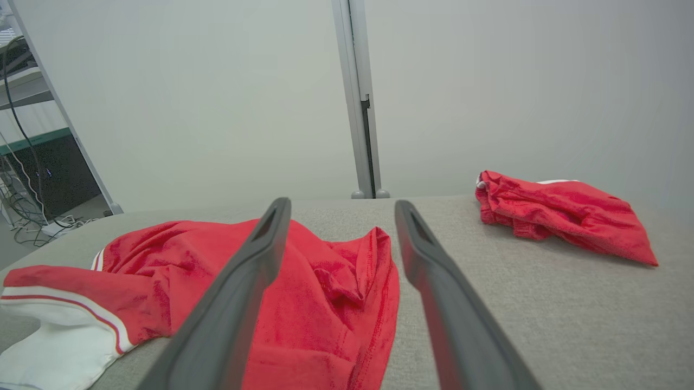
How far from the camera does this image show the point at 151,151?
86.9 centimetres

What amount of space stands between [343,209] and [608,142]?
63.5 centimetres

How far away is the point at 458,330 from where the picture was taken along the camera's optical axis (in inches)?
2.40

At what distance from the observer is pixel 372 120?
67.6 cm

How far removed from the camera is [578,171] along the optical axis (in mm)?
620

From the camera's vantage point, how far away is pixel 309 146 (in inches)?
29.06

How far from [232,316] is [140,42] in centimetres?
95.8

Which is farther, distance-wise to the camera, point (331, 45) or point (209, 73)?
point (209, 73)

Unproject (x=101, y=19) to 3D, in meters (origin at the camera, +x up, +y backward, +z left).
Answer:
(0.487, -0.709, 0.687)

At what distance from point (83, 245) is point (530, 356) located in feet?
2.17

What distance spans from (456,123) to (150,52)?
33.23 inches

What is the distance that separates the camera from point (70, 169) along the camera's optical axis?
1.67 m

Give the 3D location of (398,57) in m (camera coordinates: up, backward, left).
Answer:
(0.307, -0.600, -0.121)

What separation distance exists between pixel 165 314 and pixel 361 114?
58.4 cm

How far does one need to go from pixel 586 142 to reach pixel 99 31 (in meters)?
1.31

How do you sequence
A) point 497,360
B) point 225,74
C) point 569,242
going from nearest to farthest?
point 497,360
point 569,242
point 225,74

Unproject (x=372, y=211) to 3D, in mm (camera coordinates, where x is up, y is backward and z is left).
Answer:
(-30, -410, -41)

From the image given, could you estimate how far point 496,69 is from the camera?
22.43 inches

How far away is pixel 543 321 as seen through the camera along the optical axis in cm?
20.7

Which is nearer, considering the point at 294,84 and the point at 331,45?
the point at 331,45

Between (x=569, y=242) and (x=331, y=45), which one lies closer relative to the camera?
(x=569, y=242)

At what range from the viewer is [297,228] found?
0.32m

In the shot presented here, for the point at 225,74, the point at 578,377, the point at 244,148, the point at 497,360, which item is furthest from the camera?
the point at 244,148
